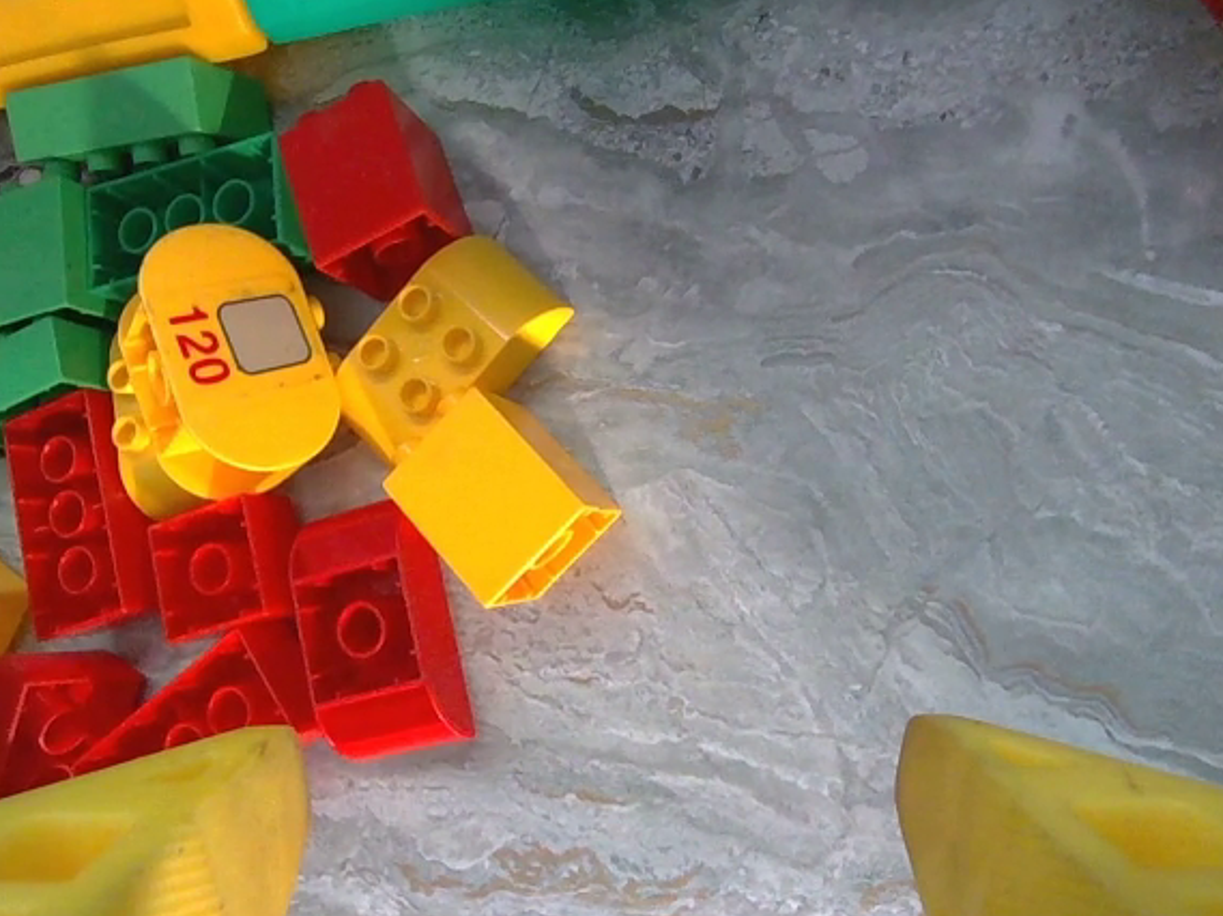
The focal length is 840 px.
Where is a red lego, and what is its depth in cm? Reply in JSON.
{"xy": [379, 198], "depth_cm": 20.0}
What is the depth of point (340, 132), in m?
0.20
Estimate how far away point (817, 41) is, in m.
0.21
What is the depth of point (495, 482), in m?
0.18
